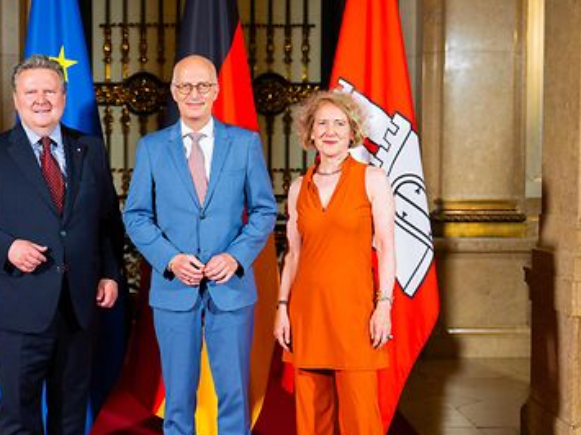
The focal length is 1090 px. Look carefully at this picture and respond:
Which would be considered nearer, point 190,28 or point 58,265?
point 58,265

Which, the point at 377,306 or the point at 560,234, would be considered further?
the point at 560,234

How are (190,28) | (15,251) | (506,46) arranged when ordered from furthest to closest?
1. (506,46)
2. (190,28)
3. (15,251)

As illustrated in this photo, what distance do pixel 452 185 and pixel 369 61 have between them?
165 inches

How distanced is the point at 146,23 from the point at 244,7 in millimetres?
957

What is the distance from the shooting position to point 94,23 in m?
10.0

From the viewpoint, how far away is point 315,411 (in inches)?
171

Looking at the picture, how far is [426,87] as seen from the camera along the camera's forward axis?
932 centimetres

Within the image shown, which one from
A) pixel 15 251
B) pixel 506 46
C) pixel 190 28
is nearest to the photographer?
pixel 15 251

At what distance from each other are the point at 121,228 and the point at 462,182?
17.4 feet

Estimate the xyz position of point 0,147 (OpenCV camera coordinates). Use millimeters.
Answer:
(-1147, -276, 4266)

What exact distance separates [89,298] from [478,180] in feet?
18.4

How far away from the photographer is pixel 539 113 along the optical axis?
987 centimetres

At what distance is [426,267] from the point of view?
515 cm

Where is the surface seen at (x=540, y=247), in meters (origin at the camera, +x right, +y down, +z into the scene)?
(1.33, 0.16, 5.91)

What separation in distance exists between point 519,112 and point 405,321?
459 cm

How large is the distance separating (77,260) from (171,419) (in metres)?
0.74

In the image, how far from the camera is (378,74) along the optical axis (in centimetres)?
524

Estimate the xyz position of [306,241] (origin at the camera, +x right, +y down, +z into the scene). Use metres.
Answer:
(0.06, 0.09, 4.30)

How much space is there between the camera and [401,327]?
5.18 metres

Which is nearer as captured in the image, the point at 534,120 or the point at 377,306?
the point at 377,306

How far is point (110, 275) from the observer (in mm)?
4447

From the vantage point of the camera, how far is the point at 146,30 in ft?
33.1
